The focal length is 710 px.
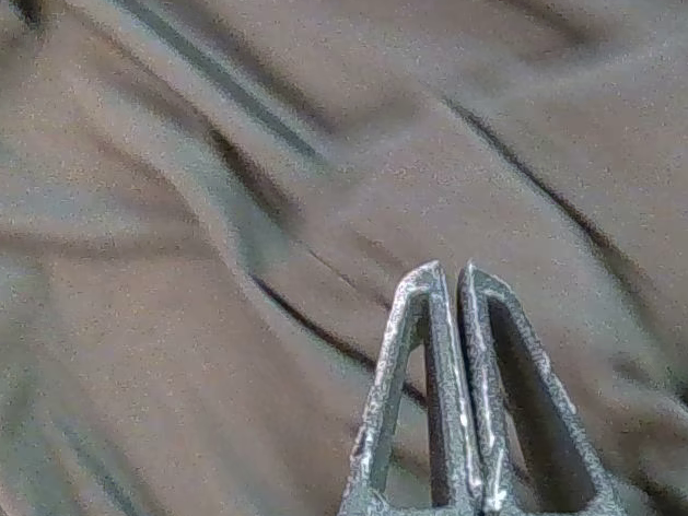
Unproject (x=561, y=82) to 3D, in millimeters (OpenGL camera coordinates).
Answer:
(54, 43, -172)

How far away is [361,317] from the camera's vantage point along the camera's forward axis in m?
0.19

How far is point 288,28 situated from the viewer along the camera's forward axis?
0.662ft

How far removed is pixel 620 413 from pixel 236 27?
148mm

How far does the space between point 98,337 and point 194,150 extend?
0.223 ft

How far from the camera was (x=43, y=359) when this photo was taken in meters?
0.24

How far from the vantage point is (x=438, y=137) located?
181 millimetres

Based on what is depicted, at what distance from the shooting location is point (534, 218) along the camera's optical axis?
171 millimetres

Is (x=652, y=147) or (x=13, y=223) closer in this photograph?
(x=652, y=147)

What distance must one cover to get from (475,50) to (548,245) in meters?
0.06

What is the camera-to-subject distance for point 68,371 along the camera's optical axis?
0.766 feet

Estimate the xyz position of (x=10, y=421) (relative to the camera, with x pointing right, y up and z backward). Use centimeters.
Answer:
(-10.7, -5.3, -23.4)

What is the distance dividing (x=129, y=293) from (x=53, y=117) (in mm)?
64

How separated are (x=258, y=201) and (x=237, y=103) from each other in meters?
0.03

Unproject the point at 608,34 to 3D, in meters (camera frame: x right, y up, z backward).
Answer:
(0.065, 0.055, -0.171)

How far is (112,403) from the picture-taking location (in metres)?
0.23

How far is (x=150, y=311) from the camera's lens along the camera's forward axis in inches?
8.72

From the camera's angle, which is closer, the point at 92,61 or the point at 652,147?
the point at 652,147

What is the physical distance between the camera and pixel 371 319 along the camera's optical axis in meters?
0.19

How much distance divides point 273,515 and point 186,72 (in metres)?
0.13
